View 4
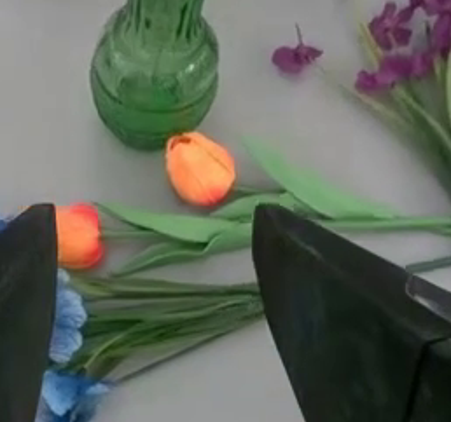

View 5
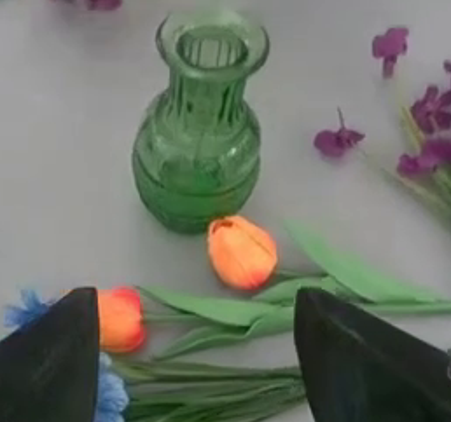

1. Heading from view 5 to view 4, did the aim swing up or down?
Down.
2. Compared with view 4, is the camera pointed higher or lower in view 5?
Higher.
